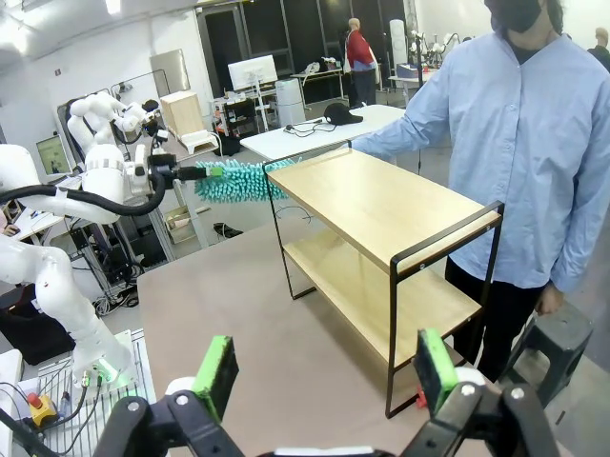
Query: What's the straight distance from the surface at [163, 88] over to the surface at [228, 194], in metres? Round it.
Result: Looks like 5.31 m.
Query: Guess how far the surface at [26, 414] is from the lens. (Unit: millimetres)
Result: About 727 mm from the camera.
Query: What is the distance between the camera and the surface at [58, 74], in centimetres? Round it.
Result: The camera is 431 cm from the surface at [58, 74].
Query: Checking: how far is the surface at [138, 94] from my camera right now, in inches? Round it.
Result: Maybe 198 in.
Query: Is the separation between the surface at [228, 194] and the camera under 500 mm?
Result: No
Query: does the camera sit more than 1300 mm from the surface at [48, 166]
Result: Yes
